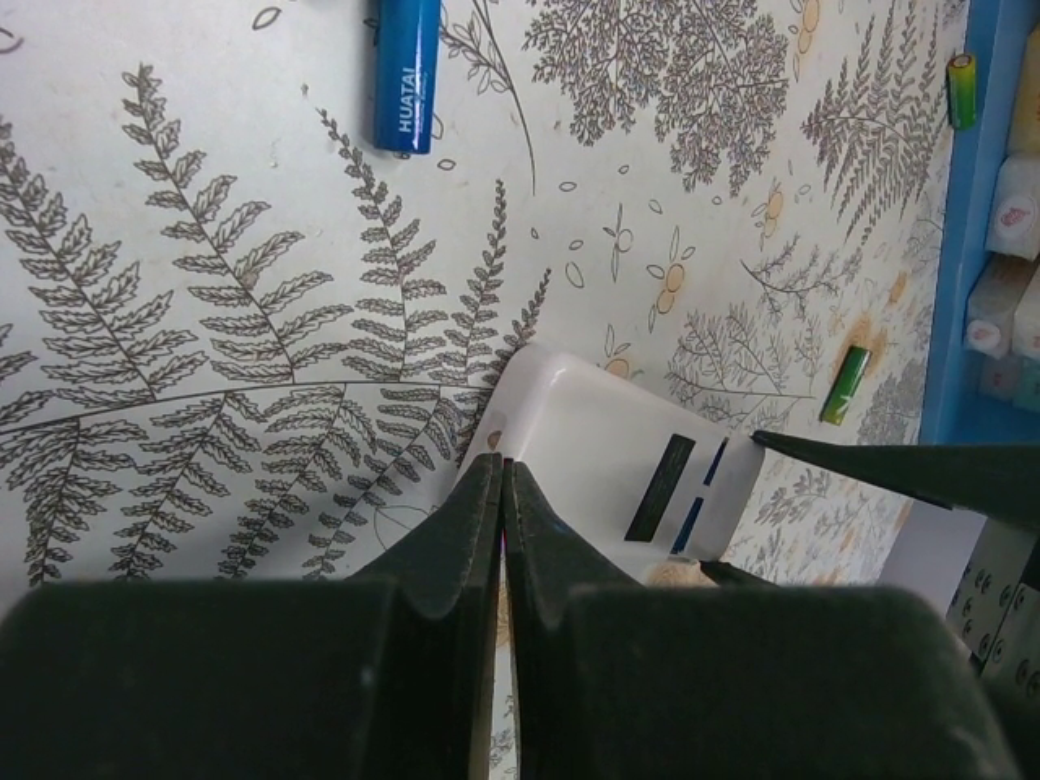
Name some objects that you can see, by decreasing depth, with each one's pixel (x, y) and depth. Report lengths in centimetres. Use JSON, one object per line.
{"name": "blue plastic bin", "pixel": [954, 411], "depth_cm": 54.1}
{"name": "white plastic bottle", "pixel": [996, 294], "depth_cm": 41.7}
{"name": "green battery", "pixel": [855, 364], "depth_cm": 33.5}
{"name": "green battery", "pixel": [962, 70], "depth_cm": 29.1}
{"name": "blue battery", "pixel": [408, 30], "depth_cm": 10.5}

